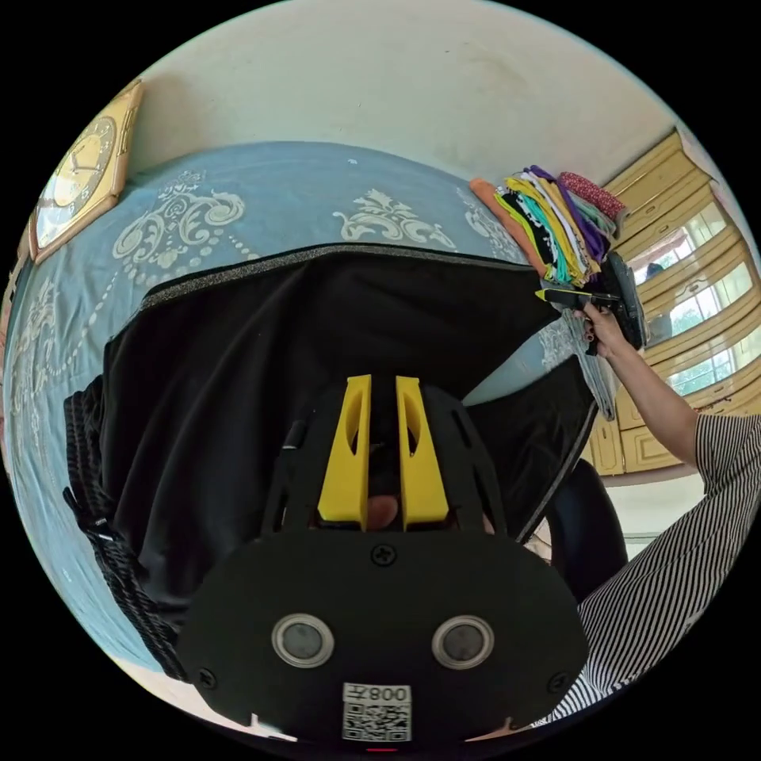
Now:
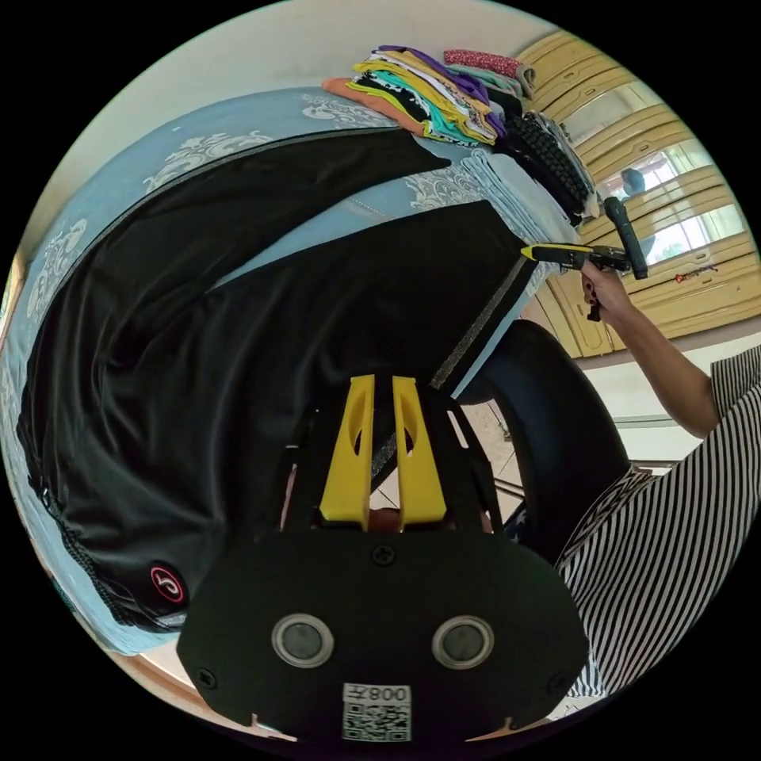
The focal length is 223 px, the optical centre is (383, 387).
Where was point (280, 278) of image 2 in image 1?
[485, 423]
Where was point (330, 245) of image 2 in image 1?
[508, 399]
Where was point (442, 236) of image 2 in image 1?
[556, 397]
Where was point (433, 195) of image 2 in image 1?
[551, 353]
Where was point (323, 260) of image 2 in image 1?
[506, 413]
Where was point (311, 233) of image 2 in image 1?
[497, 383]
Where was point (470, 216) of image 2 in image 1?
[568, 374]
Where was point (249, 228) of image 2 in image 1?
[465, 363]
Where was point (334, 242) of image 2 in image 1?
[510, 397]
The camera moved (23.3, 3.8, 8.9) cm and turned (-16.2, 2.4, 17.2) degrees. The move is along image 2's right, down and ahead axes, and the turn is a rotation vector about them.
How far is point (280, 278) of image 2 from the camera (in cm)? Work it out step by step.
In image 1: (485, 423)
Lens distortion: too large to triangulate
Depth by eye: about 20.2 cm
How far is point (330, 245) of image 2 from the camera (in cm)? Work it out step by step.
In image 1: (508, 399)
Lens distortion: too large to triangulate
Depth by eye: about 22.9 cm
